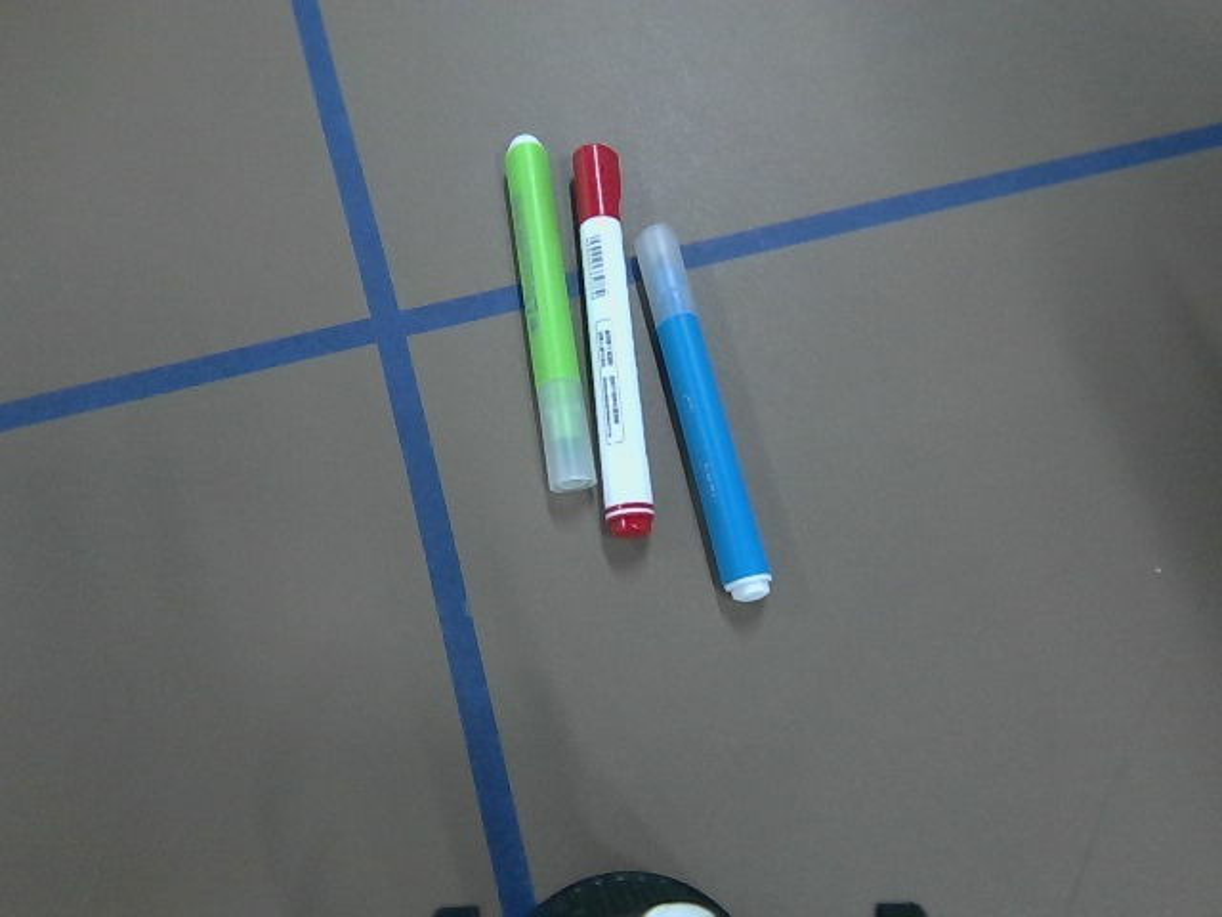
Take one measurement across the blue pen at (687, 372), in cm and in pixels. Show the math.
Real size ~ 13.4 cm
Endpoints: (647, 228), (752, 600)
Size in the image = sqrt((752 - 647)**2 + (600 - 228)**2) = 387 px
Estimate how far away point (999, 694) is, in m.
0.28
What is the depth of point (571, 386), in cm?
29.3
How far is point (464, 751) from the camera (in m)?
0.27
